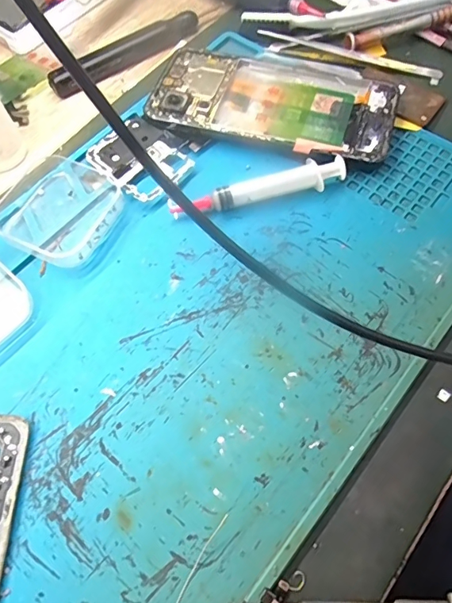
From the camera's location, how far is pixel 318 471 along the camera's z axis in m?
0.207

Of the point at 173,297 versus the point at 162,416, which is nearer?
the point at 162,416

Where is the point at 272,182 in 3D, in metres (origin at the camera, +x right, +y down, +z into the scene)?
(0.028, -0.072, 0.272)

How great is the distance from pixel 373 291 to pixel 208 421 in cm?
11.3

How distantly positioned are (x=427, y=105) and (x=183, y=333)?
0.739 ft

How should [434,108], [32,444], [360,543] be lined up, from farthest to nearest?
[434,108], [32,444], [360,543]

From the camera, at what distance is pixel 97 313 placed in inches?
9.75

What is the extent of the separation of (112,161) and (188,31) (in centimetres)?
14.2

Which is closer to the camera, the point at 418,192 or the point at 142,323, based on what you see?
the point at 142,323

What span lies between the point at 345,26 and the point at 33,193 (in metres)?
0.259

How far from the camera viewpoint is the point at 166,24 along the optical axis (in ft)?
1.117

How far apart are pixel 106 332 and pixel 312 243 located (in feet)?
0.416

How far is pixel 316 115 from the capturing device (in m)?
0.295

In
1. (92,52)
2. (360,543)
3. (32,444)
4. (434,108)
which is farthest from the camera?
(92,52)

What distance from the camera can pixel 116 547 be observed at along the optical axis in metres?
0.197

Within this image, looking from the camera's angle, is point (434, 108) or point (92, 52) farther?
point (92, 52)

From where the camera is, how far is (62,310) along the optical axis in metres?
0.250

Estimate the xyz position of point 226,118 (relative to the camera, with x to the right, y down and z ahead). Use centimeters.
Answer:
(0.0, -12.0, 29.4)

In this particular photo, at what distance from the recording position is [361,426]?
0.214 m

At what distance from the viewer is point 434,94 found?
30.8 centimetres

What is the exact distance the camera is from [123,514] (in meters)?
0.203

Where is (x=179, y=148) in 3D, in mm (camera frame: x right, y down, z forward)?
(-30, -100, 293)

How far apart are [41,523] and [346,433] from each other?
14.6 cm
